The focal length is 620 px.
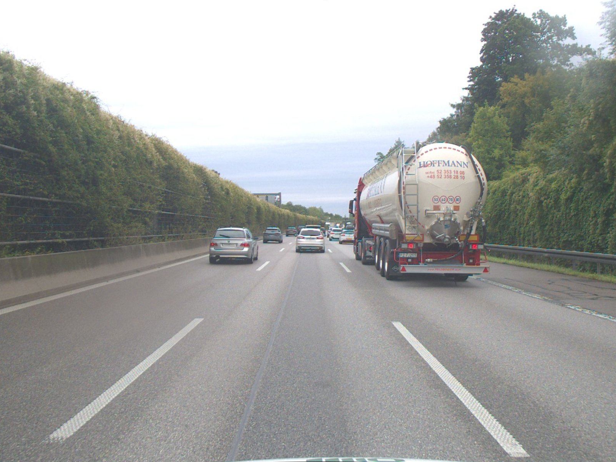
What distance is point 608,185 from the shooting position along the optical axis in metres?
23.4

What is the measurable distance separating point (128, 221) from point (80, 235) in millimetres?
4001

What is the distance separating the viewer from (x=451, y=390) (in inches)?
232

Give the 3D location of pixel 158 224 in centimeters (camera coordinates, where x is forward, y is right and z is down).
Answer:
(2860, -682, -29)

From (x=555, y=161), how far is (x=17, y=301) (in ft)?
65.4

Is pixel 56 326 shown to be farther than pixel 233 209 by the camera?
No

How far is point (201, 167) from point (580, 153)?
23.2 m

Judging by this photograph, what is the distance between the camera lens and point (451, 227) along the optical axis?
51.1 feet

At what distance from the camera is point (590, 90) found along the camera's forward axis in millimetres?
22701

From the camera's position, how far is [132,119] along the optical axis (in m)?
22.4

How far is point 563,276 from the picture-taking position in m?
19.9

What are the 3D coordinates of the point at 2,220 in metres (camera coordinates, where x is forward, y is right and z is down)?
(13.50, -6.56, -0.22)

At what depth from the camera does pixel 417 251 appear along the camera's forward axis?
17.3 meters

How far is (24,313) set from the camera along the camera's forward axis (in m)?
10.8

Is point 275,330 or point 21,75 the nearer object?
point 275,330

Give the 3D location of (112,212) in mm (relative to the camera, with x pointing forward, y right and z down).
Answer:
(19673, -6134, -550)

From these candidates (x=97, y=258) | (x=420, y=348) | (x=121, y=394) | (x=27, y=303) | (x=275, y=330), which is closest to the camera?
(x=121, y=394)

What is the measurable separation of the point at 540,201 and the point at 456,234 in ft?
53.9

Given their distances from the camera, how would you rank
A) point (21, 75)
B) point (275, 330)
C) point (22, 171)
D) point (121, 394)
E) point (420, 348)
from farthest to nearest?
point (22, 171) > point (21, 75) > point (275, 330) > point (420, 348) > point (121, 394)

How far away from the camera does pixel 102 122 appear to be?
19.1m

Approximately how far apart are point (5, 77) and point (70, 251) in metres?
4.53

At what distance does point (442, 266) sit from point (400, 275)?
2.03 metres

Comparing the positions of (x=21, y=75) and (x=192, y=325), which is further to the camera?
(x=21, y=75)
